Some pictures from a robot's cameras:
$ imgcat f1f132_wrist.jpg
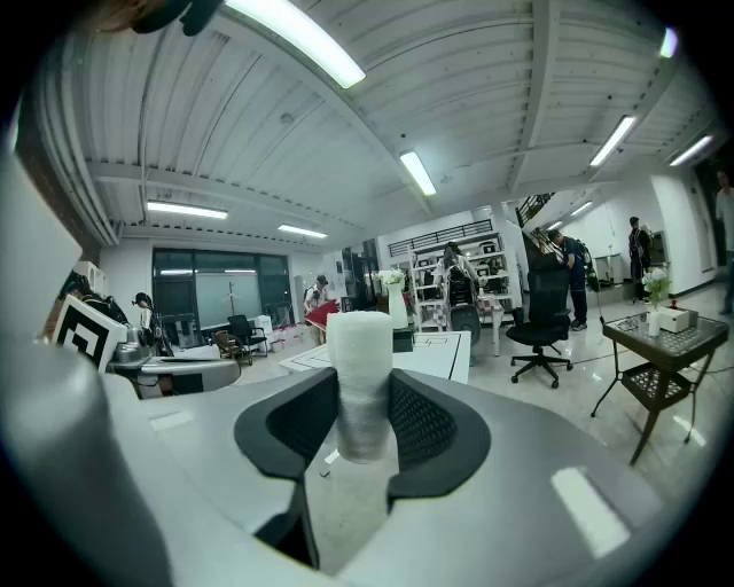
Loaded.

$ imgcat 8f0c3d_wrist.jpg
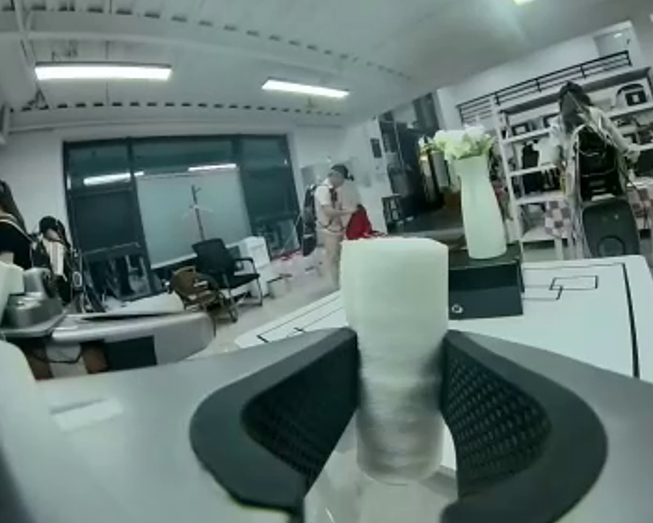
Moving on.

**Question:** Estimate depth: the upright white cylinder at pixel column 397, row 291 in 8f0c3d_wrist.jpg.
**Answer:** Roughly 0.08 m.

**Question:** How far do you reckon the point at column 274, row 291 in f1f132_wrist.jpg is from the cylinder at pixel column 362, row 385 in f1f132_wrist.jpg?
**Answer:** Just about 5.25 m.

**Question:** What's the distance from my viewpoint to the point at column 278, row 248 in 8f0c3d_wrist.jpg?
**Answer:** I'd estimate 4.96 m.

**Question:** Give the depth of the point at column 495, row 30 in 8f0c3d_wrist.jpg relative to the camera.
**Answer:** The camera is 2.31 m from the point at column 495, row 30 in 8f0c3d_wrist.jpg.

